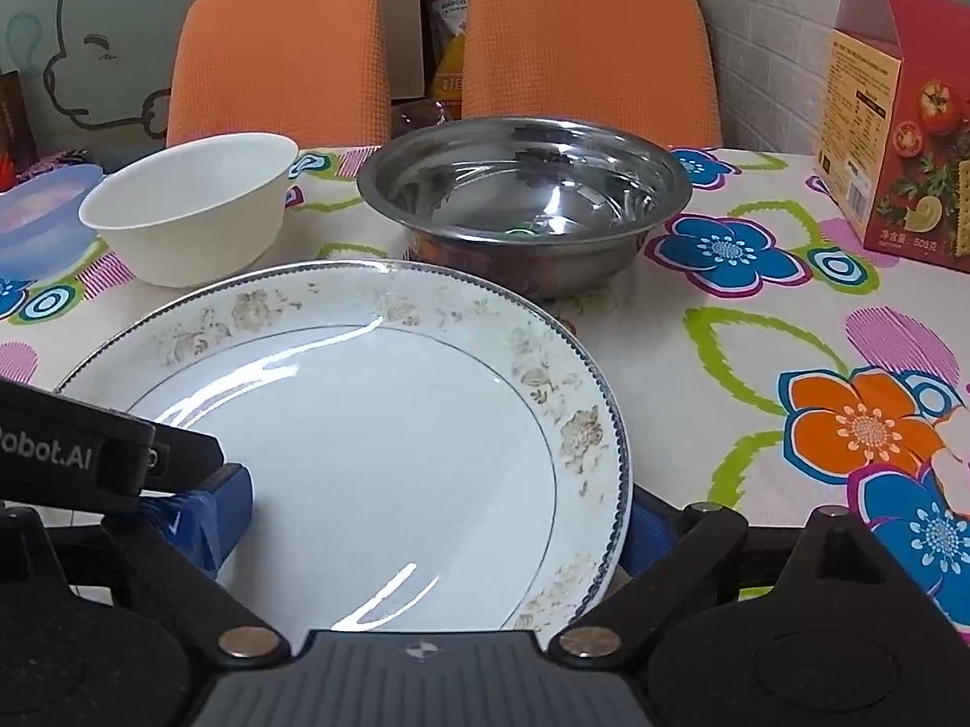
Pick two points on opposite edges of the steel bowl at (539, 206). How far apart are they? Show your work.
True span ≈ 12.0 cm
Opposite edges: (367, 203), (678, 212)
Apparent span = √((678 − 367)² + (212 − 203)²) = 311 px
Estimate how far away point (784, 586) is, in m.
0.06
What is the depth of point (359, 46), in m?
0.72
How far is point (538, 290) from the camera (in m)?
0.22
